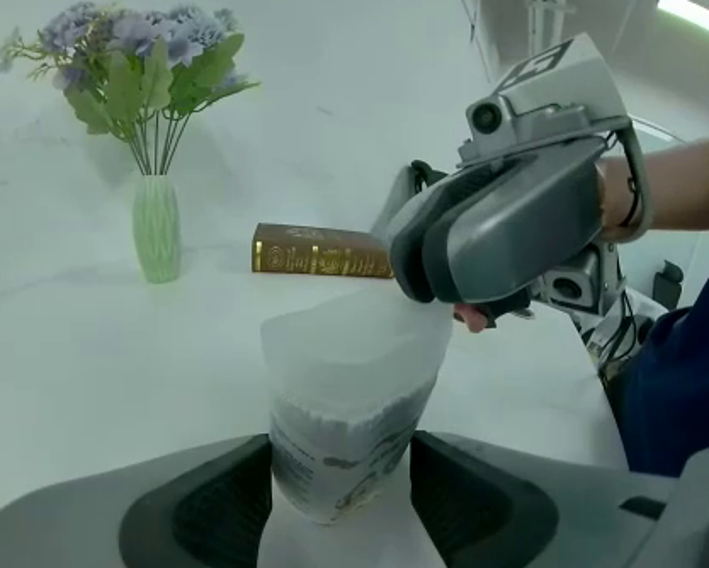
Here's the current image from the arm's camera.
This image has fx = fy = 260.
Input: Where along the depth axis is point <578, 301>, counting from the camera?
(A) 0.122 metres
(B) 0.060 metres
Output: A
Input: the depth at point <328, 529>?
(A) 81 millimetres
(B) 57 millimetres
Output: A
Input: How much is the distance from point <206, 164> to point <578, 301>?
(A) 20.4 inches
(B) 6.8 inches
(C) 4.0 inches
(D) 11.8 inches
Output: A
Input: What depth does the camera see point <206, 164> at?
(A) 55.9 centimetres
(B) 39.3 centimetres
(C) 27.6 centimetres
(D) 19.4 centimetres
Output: B
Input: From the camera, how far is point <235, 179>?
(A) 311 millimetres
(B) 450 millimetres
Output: B
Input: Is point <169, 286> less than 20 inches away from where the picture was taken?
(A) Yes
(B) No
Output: A
